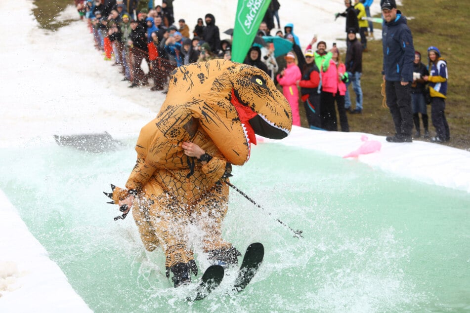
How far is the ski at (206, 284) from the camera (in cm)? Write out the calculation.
Endpoints: (217, 264), (200, 300)
Actual size ≈ 27.1 cm
Size in pixels = √((217 − 200)² + (300 − 264)²) = 40 px
Focal length ≈ 1100 px
Depth = focal length × actual size / size in pixels = 1100 × 27.1 / 40 = 745.2 cm
